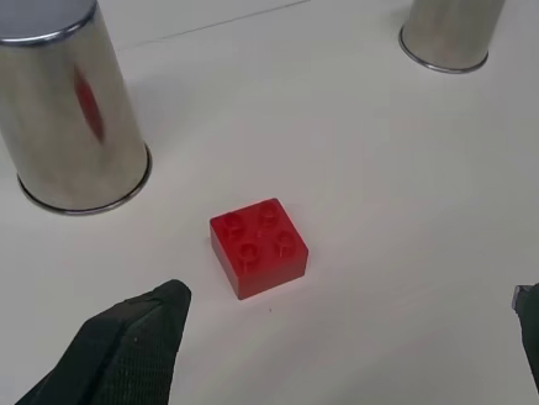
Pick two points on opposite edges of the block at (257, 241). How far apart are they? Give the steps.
Physical span ≈ 3.5 cm
Edge pixels: (244, 208), (275, 286)
Span in pixels = √((275 - 244)² + (286 - 208)²) = 84 px
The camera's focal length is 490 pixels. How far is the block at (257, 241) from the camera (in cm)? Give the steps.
Depth = focal length × physical span / span in pixels = 490 × 3.5 / 84 = 20.4 cm
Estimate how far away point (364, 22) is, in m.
0.311
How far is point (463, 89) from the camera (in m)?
0.287
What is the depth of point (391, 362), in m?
0.183
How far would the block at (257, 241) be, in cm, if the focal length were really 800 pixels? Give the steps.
Depth = focal length × physical span / span in pixels = 800 × 3.5 / 84 = 33.3 cm
